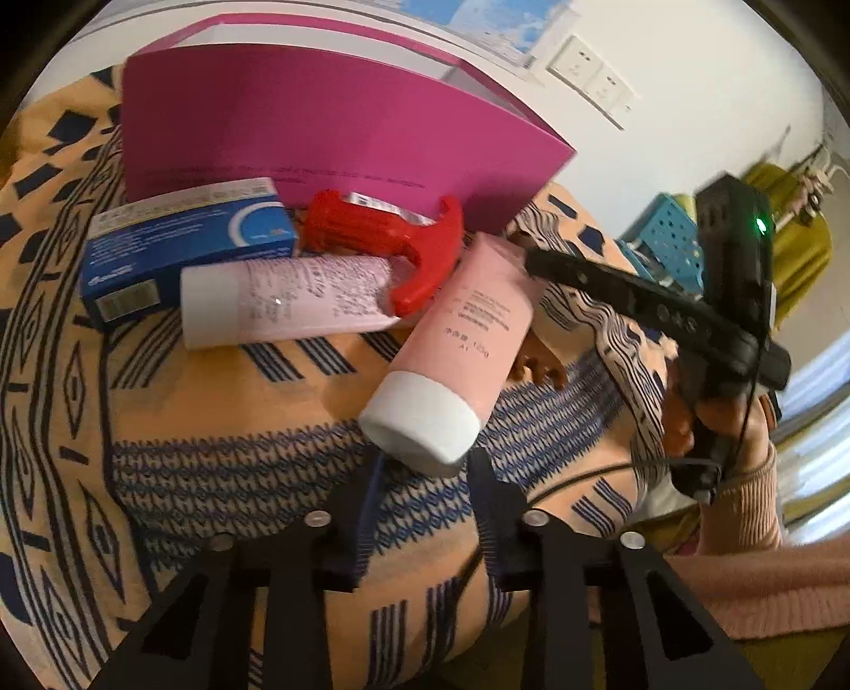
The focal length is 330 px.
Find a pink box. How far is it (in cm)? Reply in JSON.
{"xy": [314, 120], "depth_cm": 12.3}
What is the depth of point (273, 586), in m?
0.05
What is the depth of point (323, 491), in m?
0.11
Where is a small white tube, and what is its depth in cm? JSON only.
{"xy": [261, 300], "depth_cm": 10.8}
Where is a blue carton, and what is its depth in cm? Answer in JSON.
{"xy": [231, 224], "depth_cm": 11.9}
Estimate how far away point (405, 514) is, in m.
0.12
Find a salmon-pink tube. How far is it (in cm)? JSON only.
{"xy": [426, 413], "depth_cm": 11.4}
